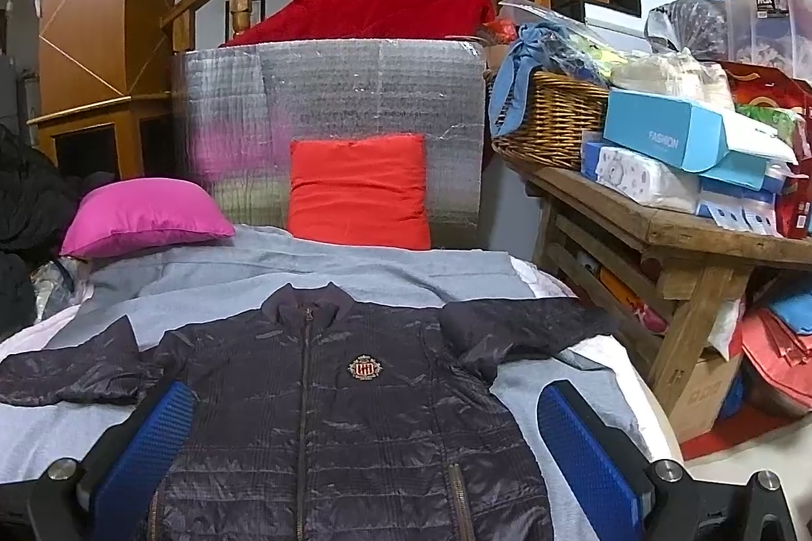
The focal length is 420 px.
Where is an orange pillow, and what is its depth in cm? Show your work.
Pixel: (351, 191)
Opposite edges: (290, 191), (425, 191)
Span in pixels = 425 - 290 = 135 px
Physical span ≈ 39.5 cm
Distance from the camera = focal length · physical span / span in pixels = 420 · 39.5 / 135 = 122.9 cm
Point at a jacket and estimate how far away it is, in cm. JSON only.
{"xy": [351, 500], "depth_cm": 37.5}
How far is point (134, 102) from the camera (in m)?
1.033
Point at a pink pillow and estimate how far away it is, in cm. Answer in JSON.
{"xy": [122, 218], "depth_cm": 78.4}
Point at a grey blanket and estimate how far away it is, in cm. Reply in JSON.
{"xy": [182, 286], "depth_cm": 85.7}
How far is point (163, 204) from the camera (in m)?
0.854
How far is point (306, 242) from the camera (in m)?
1.014
